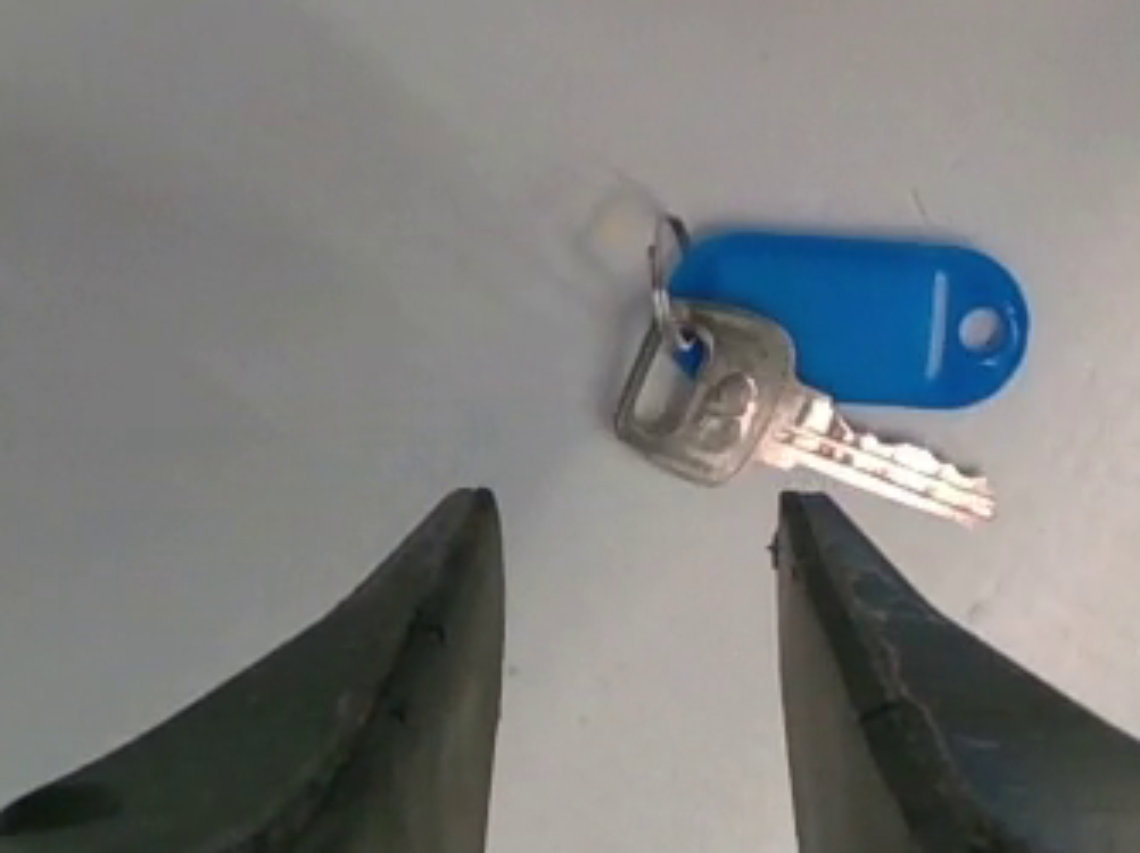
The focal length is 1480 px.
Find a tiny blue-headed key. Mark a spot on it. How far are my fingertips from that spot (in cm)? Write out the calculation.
Where the fingertips would meet: pixel (635, 528), depth: about 14.9 cm
Tiny blue-headed key: pixel (902, 312), depth: about 19.6 cm
Ahead = object depth - fingertip depth = 19.6 - 14.9 = 4.7 cm
Right of the fingertips: about 3.5 cm
Down from the fingertips: about -2.3 cm
Distance = sqrt(ahead^2 + right^2 + down^2) = sqrt(4.7^2 + 3.5^2 + (-2.3)^2) = 6.3 cm
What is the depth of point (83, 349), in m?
0.199
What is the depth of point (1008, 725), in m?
0.087
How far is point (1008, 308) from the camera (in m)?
0.197
